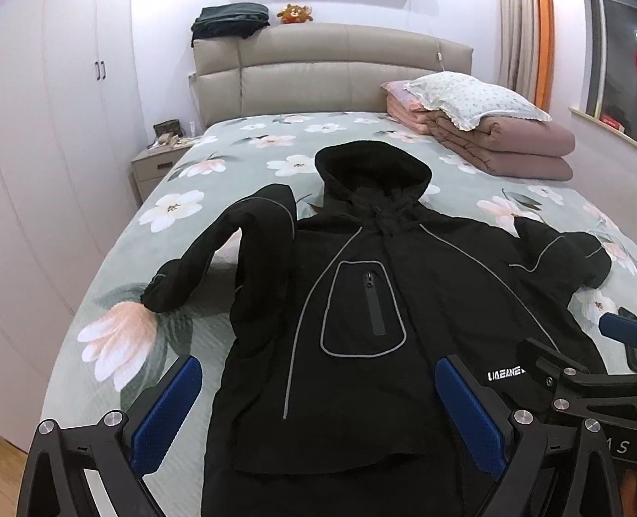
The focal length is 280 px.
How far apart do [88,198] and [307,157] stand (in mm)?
1234

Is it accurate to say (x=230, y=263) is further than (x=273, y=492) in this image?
Yes

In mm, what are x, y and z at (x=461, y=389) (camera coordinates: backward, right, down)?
(-86, 52, 47)

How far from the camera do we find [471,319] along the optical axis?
35.3cm

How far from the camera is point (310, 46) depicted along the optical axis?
4.672 feet

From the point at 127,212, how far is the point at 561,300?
6.892 feet

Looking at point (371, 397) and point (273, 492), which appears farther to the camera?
point (371, 397)

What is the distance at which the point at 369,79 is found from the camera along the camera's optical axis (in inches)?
61.05

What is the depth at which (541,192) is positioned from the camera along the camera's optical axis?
794 millimetres

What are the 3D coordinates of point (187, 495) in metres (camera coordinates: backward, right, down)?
(-0.192, -0.138, 0.243)

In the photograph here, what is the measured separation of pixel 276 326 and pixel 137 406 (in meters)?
0.27

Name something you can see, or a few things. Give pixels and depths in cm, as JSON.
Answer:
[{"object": "black hooded jacket", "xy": [364, 292], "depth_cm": 40.7}, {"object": "pillow", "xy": [469, 95], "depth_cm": 90.2}, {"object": "floral bed sheet", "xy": [245, 154], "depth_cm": 98.2}, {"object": "folded brown quilt", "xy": [510, 145], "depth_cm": 81.5}, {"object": "nightstand", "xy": [153, 164], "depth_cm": 155.7}]

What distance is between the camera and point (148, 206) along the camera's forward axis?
0.70 metres

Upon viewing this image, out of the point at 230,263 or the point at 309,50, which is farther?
the point at 309,50

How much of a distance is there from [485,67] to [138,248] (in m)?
2.63

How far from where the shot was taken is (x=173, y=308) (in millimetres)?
376

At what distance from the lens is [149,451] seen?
60 millimetres

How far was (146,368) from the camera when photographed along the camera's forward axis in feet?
1.04
